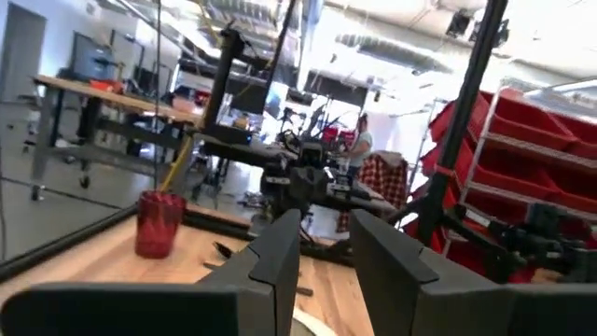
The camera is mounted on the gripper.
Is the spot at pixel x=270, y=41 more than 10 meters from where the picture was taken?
No.
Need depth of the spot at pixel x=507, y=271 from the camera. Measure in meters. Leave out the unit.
0.83
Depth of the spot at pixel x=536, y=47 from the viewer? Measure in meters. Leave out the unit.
4.15
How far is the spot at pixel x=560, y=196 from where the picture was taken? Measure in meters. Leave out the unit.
1.98
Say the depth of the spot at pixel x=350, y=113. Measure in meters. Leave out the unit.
5.14
